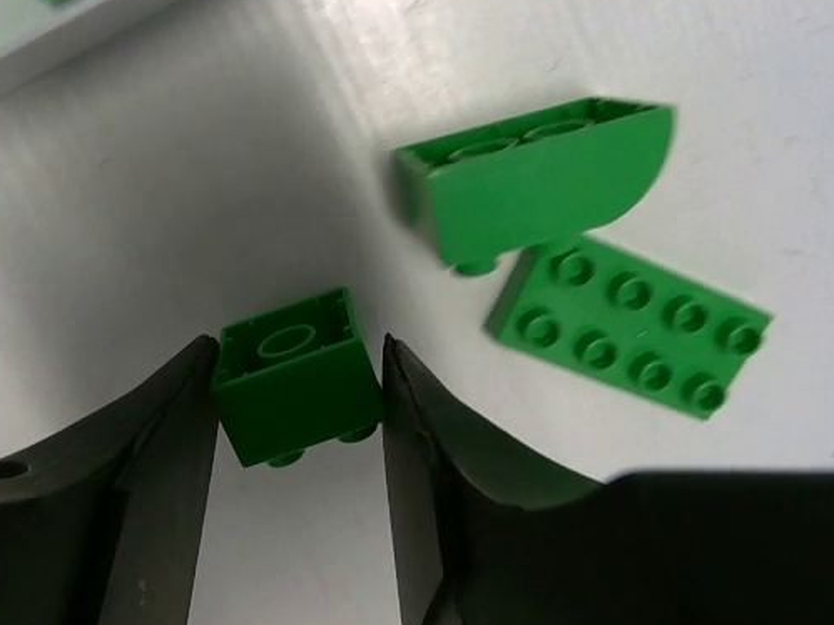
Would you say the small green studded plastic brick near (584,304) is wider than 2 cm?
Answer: yes
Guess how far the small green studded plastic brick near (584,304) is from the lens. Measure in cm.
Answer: 15.2 cm
